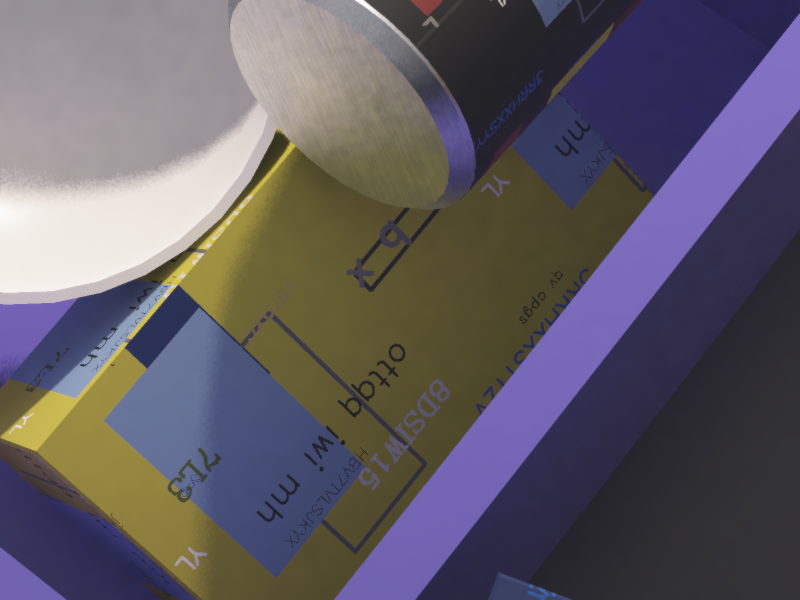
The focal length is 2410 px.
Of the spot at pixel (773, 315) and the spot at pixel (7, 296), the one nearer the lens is the spot at pixel (7, 296).
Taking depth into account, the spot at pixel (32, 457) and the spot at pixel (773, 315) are 232 mm apart.
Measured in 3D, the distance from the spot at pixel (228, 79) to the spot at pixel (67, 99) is 45 mm.
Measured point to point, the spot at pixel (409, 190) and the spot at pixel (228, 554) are 108 mm apart.
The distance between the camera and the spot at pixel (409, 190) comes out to 577 mm.
